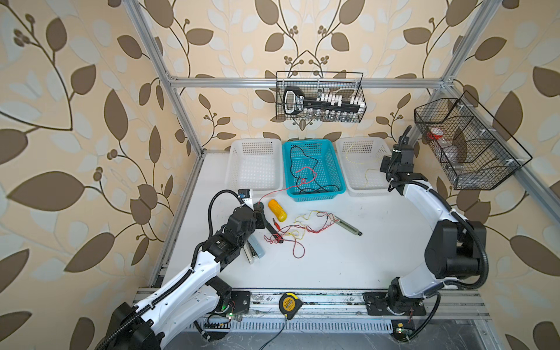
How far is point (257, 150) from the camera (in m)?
1.169
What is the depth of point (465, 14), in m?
0.755
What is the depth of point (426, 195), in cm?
55.9
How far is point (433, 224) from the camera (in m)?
0.511
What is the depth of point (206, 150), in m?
1.270
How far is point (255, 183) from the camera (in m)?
1.094
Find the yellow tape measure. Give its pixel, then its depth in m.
(288, 303), 0.723 m
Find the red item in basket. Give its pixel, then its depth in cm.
(430, 135), 83.1 cm
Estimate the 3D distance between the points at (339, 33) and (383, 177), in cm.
67.8
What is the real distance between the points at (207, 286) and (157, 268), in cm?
37.1
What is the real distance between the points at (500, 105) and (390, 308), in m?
0.758
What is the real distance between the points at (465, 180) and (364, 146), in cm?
55.4
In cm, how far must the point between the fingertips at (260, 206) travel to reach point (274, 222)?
16.9
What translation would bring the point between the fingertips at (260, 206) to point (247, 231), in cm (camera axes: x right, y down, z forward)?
-1.3, 4.4, -18.9
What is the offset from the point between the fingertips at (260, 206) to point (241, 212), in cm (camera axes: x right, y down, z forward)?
-2.8, -1.4, -20.5
